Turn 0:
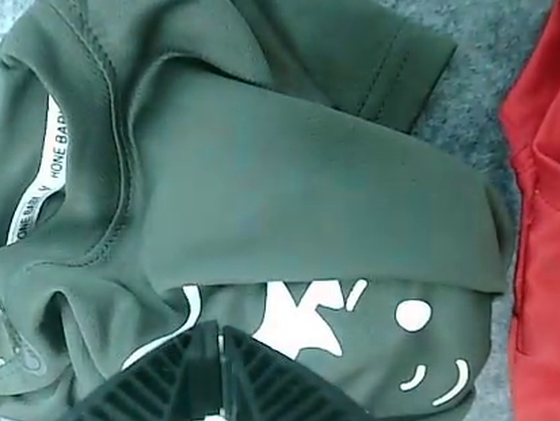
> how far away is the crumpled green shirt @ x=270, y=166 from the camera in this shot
about 17.8 cm
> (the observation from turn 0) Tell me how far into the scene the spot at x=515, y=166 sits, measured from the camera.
about 19.9 cm
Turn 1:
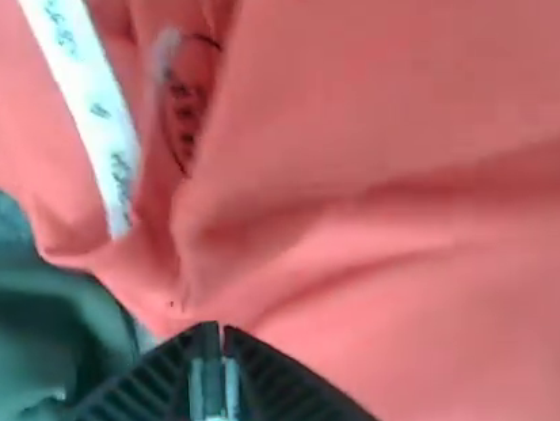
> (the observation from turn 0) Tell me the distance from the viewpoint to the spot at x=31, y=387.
about 21.8 cm
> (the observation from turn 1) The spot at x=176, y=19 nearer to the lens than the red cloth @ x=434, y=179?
yes
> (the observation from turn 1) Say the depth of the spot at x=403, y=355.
about 16.4 cm
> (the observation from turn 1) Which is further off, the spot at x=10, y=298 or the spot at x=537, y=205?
the spot at x=537, y=205
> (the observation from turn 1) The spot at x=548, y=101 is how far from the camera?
about 14.2 cm
